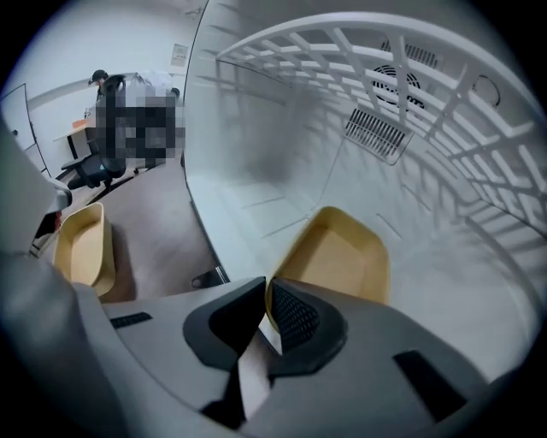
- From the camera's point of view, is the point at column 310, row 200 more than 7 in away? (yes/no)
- yes
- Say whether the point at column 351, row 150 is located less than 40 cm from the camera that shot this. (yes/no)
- yes
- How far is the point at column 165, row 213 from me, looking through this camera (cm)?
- 22.0 cm
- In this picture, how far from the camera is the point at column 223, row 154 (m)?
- 0.229 m
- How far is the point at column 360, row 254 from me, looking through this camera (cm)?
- 16.3 cm
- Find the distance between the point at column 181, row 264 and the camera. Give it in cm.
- 17.0 cm
